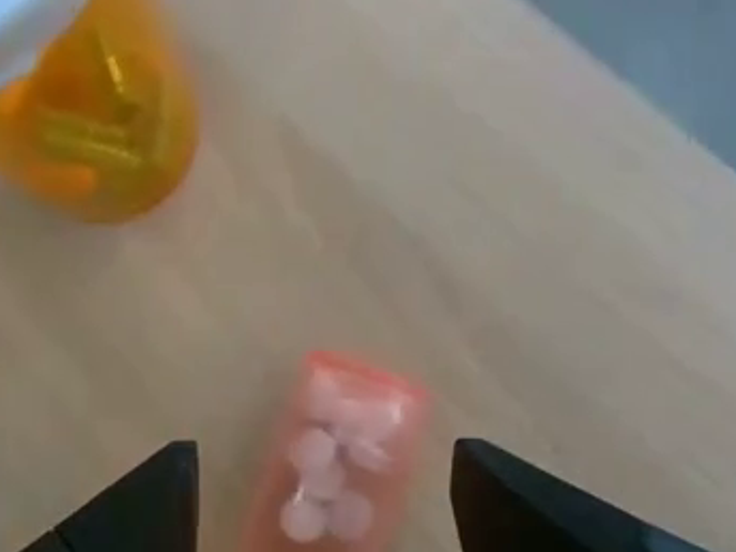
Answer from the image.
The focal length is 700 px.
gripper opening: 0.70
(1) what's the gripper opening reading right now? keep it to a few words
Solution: it reads 0.70
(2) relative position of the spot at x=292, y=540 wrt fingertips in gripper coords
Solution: The move is 0.8cm to the left, 2.0cm down and 1.1cm forward.
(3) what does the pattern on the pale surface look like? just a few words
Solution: faint, streaky wood grain
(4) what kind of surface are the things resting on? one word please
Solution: table
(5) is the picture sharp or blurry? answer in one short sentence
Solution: the picture is quite blurry.
